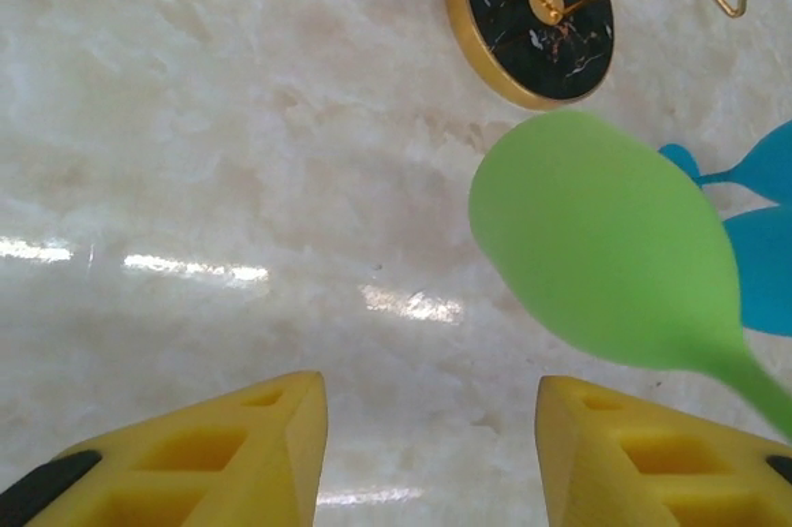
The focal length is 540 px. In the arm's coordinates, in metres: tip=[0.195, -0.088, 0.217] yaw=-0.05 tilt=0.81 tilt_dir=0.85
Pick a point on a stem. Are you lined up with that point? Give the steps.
Stem: at (784, 410)
Going straight down, the gripper lands at: (200, 323)
Error right in the picture ~ 0.086 m
Error up in the picture ~ -0.009 m
Picture right, in the arm's axes = (cos(yaw), sin(yaw)) = (cos(-0.05), sin(-0.05)) = (0.999, -0.050)
Picture up, in the arm's axes = (-sin(yaw), cos(yaw)) = (0.050, 0.999)
Move = error right * picture right + error up * picture up = 0.086 * (0.999, -0.050) + (-0.009) * (0.050, 0.999) = (0.085, -0.013) m
New position = tip + move = (0.195, -0.088) + (0.085, -0.013) = (0.280, -0.101) m
Distance to move = sqrt(0.085**2 + (-0.013)**2) = 0.086 m
Lined up (within 0.02 m)? 0.086 >= 0.02, so no
